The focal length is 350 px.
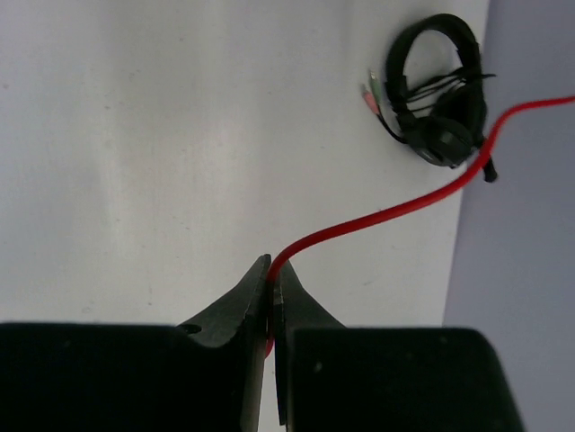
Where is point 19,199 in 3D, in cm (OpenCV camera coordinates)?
(-20.8, -1.7, 26.9)

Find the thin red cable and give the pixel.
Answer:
(386,211)

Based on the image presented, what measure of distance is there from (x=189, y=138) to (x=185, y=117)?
0.75 inches

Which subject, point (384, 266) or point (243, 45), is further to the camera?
point (384, 266)

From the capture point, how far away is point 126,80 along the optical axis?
29.3cm

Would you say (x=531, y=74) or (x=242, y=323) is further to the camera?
(x=531, y=74)

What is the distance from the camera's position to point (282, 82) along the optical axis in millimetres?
376

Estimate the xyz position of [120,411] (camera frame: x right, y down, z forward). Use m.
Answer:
(-0.014, 0.016, 0.030)

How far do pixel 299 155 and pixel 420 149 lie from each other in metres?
0.181

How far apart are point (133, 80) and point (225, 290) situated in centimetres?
22.7

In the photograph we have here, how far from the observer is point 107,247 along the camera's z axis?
31.3cm

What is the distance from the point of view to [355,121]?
1.467ft

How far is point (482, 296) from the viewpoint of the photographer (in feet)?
2.061

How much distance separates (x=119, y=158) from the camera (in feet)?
0.993

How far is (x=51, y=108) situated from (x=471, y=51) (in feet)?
1.675

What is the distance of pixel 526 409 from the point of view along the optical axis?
1.939ft

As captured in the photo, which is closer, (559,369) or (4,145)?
(4,145)

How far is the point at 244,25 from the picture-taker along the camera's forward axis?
0.339 meters
